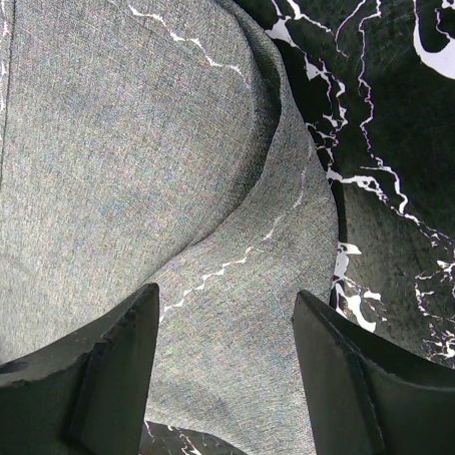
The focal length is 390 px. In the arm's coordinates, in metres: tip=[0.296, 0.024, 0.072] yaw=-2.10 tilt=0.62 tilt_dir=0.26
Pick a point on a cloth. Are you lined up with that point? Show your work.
Cloth: at (145, 152)
Spot straight below the gripper: (272, 242)
Offset right in the image ≈ -0.075 m
Offset up in the image ≈ 0.036 m
Image right, in the arm's axes = (cos(yaw), sin(yaw)) = (cos(-2.10), sin(-2.10)) = (-0.505, -0.863)
Image up, in the arm's axes = (-sin(yaw), cos(yaw)) = (0.863, -0.505)
Move = offset right * image right + offset up * image up = -0.075 * (-0.505, -0.863) + 0.036 * (0.863, -0.505) = (0.069, 0.047) m
Goal = tip + move = (0.296, 0.024) + (0.069, 0.047) = (0.365, 0.071) m
Length of the move = sqrt(0.069^2 + 0.047^2) = 0.083 m
Lined up (within 0.02 m)? 0.083 >= 0.02, so no
